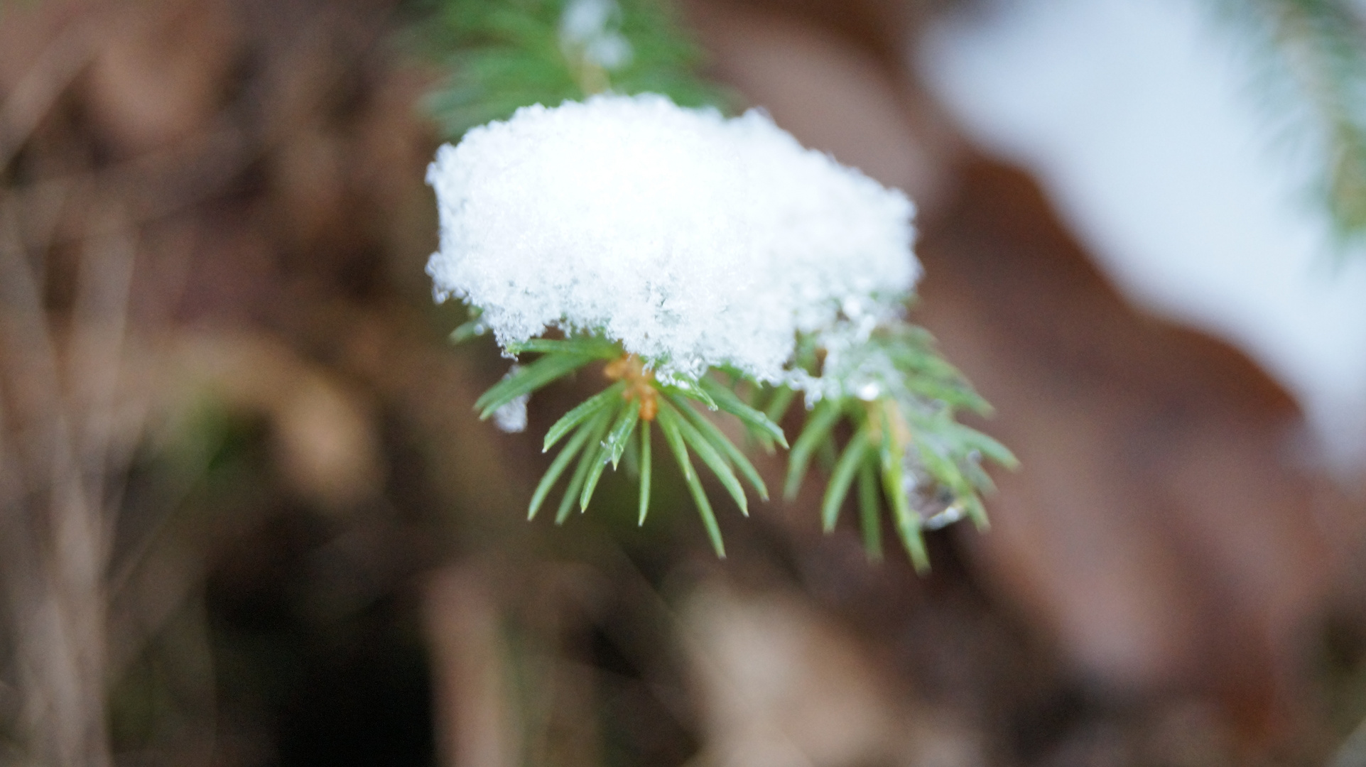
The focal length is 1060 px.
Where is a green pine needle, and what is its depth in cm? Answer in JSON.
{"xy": [843, 478], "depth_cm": 14.3}
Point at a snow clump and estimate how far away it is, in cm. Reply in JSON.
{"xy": [665, 234], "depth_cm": 11.5}
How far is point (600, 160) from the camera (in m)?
0.118
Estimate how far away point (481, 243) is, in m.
0.116
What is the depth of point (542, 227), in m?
0.115
